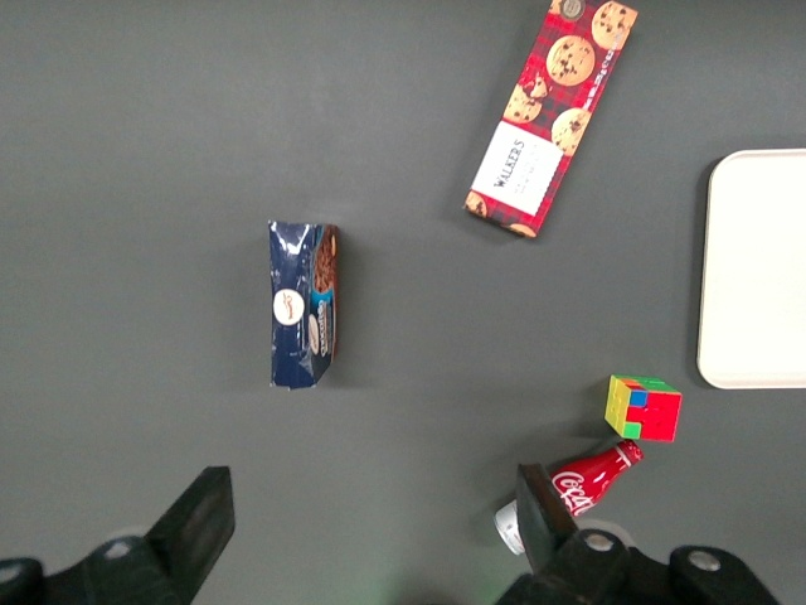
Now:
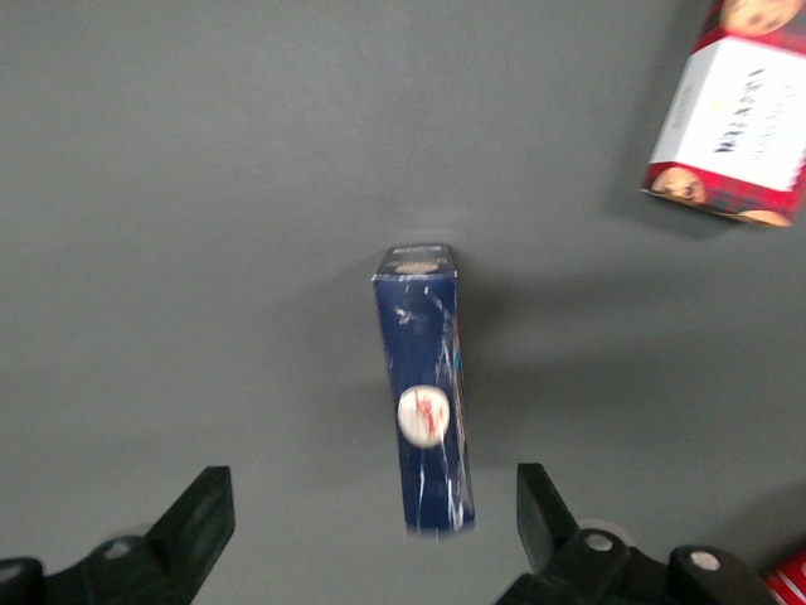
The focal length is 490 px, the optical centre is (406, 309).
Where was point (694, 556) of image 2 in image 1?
on the gripper
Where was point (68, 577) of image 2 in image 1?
on the gripper
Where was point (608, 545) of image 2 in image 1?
on the gripper
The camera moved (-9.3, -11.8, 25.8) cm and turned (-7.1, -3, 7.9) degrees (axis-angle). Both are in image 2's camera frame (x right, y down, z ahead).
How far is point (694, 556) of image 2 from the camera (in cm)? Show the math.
In image 1: it moves with the camera, so can't triangulate
Depth by eye ≈ 9.6 cm
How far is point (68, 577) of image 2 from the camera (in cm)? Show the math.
In image 1: it moves with the camera, so can't triangulate
Depth by eye ≈ 10.3 cm
